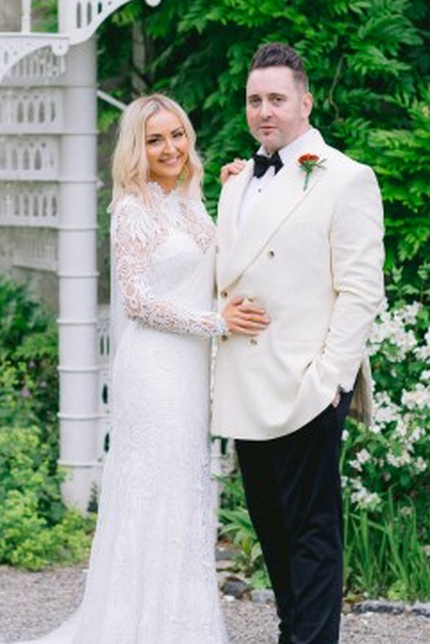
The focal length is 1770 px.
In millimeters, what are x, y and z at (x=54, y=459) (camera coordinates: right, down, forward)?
(-810, 692, 8933)

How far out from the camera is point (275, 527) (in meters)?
5.71

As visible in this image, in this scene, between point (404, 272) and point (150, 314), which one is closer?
point (150, 314)

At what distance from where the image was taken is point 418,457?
24.2 ft

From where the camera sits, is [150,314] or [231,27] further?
[231,27]

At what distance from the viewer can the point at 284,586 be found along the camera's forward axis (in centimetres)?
574

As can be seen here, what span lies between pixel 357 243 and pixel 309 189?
9.1 inches

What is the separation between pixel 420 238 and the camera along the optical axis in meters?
8.12

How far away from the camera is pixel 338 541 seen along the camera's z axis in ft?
18.4

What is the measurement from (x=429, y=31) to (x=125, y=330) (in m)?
3.83

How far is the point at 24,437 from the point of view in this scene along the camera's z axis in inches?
341

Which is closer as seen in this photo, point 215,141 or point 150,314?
point 150,314

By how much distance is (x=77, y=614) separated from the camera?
6146 mm

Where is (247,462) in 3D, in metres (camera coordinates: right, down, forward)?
(0.10, 0.45, 5.69)

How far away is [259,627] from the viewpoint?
684 cm

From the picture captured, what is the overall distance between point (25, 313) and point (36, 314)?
7cm

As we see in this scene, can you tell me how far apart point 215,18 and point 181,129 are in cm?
285

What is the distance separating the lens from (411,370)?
24.7 ft

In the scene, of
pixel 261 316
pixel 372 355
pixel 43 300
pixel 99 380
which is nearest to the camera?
pixel 261 316

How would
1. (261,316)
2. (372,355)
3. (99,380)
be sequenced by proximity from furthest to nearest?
(99,380) > (372,355) > (261,316)

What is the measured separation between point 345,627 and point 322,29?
3.03 m

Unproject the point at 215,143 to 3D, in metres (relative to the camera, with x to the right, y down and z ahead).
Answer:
(0.00, -0.87, 8.59)

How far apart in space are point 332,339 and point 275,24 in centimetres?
347
